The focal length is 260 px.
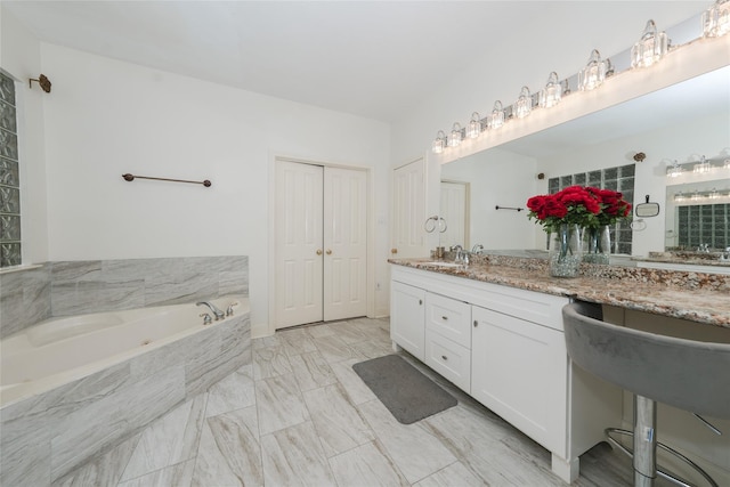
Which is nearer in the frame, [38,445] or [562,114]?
[38,445]

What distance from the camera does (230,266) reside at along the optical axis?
2.61 m

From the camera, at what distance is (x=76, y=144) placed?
2.03m

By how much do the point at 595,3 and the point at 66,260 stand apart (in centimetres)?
399

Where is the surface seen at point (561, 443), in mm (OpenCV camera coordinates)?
(845, 857, 1096)

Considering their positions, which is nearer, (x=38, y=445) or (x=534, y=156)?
(x=38, y=445)

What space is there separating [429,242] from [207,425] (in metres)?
2.31

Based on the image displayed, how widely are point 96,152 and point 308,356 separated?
96.3 inches

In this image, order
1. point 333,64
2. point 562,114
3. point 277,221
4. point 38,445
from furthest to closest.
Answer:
point 277,221 > point 333,64 > point 562,114 > point 38,445

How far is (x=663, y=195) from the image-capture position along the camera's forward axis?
4.09 feet

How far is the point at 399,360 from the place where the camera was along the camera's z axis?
85.8 inches

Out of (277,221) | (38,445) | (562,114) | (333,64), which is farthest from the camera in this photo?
(277,221)

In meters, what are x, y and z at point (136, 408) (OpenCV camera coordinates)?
(-1.25, 0.90, 1.39)

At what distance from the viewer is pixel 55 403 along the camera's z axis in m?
1.11

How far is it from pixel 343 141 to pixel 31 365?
3.06m

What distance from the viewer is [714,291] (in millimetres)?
1069

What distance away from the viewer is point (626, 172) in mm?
1346

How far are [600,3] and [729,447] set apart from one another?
7.11 ft

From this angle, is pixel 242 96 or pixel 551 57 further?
pixel 242 96

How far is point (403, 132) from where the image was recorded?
3.12m

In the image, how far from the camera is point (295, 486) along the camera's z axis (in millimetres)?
1093

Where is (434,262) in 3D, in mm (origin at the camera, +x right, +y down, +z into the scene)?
(597, 168, 2207)

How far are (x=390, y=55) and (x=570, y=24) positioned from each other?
1.19m
